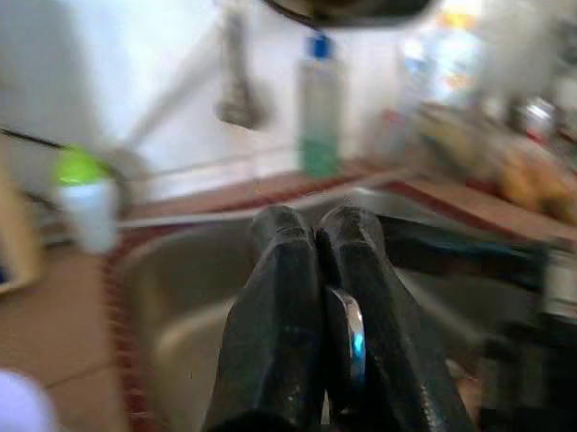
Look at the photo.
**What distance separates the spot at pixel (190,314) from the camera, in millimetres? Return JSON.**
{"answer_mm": 499}

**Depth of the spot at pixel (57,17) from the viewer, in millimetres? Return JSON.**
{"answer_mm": 405}

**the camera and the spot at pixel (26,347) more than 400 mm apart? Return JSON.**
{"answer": false}

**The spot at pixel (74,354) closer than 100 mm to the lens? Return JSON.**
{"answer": false}

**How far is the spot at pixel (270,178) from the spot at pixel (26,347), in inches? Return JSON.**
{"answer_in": 15.3}

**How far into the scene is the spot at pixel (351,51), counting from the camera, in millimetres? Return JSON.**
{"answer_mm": 608}

